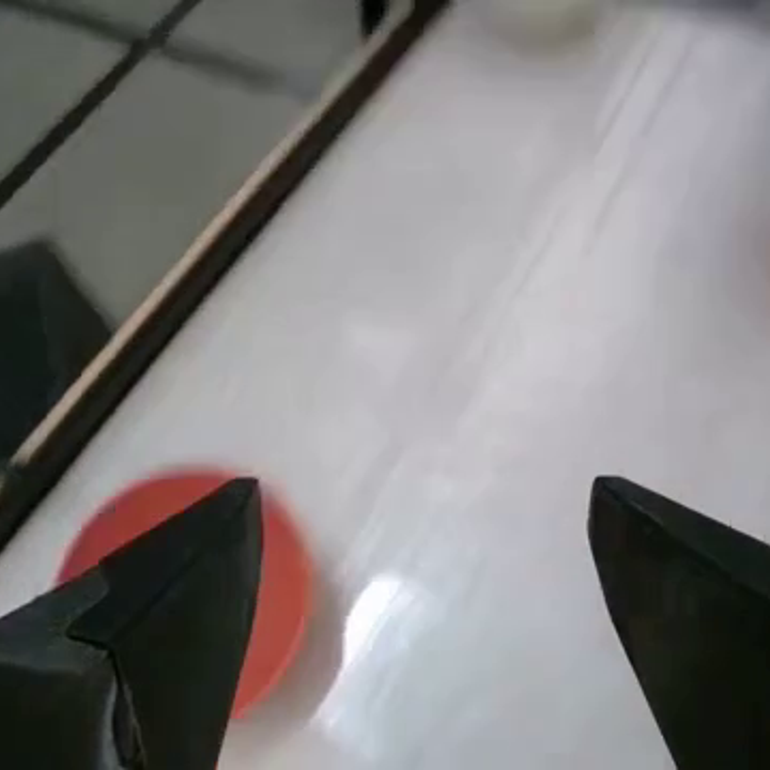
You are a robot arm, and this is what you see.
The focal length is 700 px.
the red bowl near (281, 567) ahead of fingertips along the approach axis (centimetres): 26
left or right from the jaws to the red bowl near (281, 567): left
